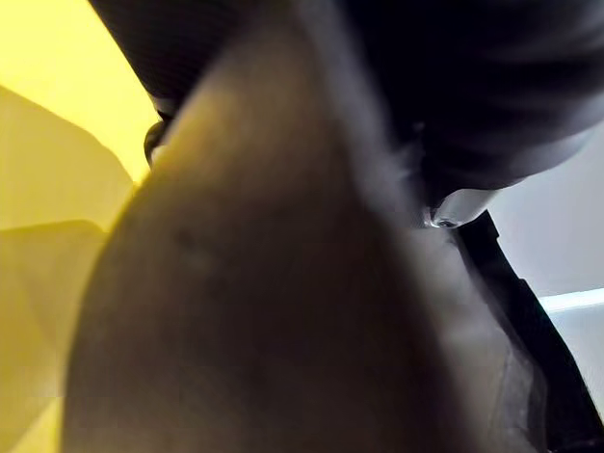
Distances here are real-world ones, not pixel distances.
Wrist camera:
The straight-line distance between the spot at pixel (399, 284) and the spot at pixel (422, 236) is 1.4 cm.
The straight-line distance between the spot at pixel (408, 333) and the spot at pixel (15, 343) is 18.4 cm.
The straight-line distance between the spot at pixel (464, 441) and the spot at pixel (98, 404) is 9.1 cm.
